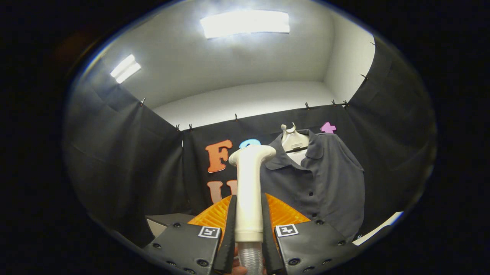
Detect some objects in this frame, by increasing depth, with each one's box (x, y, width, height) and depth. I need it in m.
dark gray shirt: [260, 129, 105, 112], 0.344 m
white clothes hanger: [281, 123, 28, 30], 0.492 m
blue number 2: [239, 139, 22, 10], 1.147 m
orange letter F: [205, 139, 27, 34], 1.166 m
black curtain: [183, 105, 186, 107], 1.189 m

